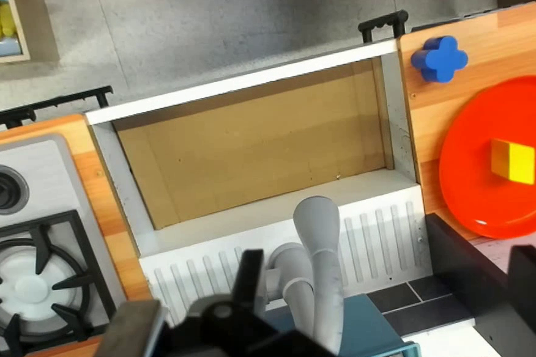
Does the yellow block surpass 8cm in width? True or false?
false

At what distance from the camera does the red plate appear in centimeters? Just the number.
48.0

